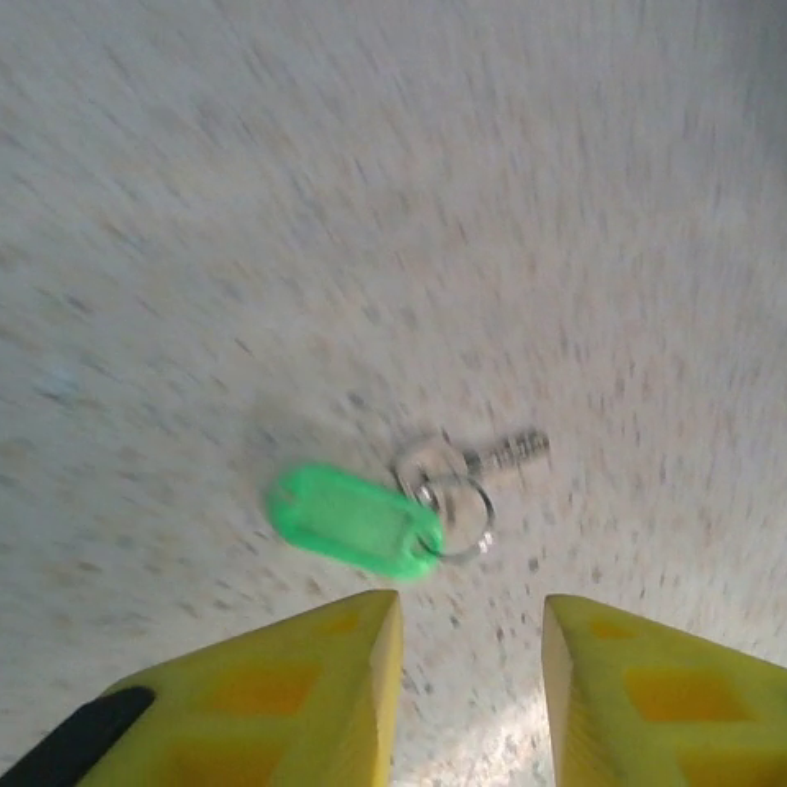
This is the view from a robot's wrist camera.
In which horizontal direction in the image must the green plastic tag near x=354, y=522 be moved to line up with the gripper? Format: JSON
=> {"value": "right"}
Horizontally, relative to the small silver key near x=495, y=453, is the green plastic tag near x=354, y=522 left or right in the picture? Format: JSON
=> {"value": "left"}
